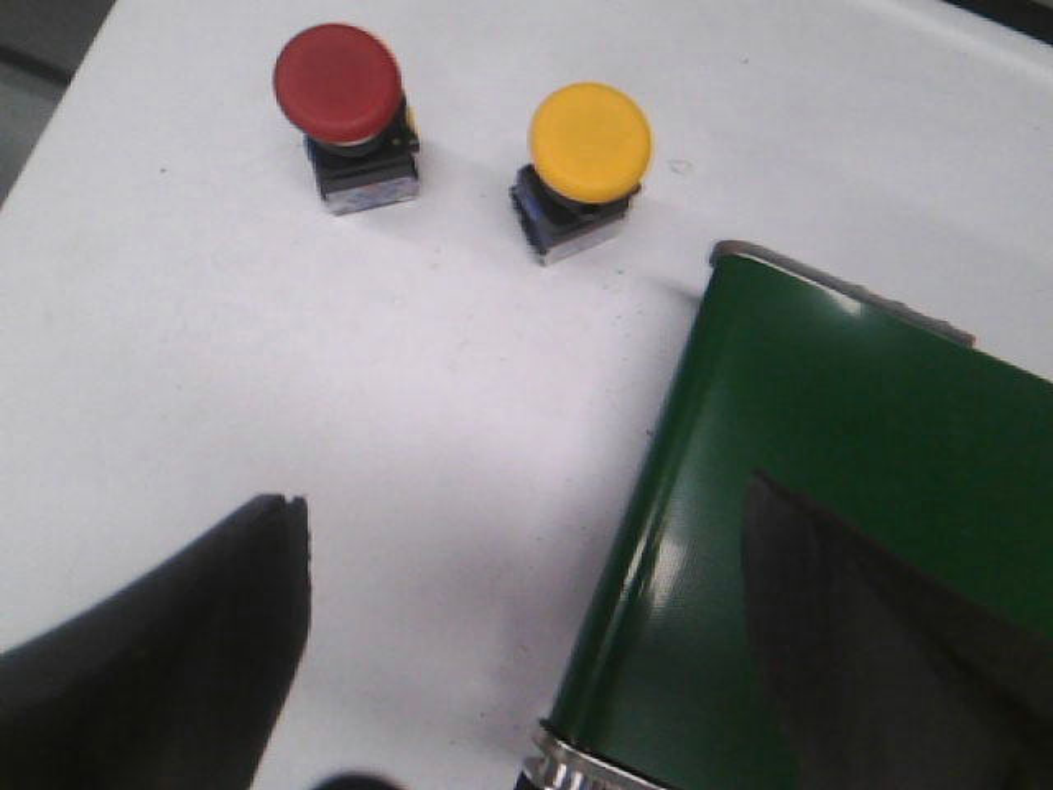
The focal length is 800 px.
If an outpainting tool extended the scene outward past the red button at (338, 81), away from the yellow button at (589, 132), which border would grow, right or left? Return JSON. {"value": "left"}
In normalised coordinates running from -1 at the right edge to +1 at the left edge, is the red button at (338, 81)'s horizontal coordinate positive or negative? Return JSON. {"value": "positive"}
